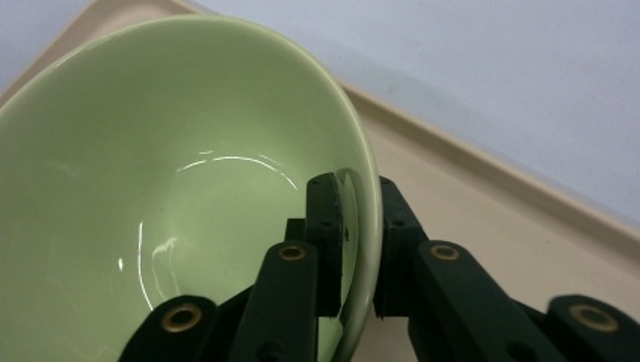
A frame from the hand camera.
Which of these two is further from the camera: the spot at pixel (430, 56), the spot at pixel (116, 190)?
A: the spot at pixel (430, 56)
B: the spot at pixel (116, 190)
A
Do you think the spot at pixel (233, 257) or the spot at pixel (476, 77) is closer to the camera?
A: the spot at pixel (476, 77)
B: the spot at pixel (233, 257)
B
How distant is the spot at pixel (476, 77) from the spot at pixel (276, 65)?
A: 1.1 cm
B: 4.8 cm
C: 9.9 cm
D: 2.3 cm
C
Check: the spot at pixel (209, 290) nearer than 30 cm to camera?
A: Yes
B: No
A
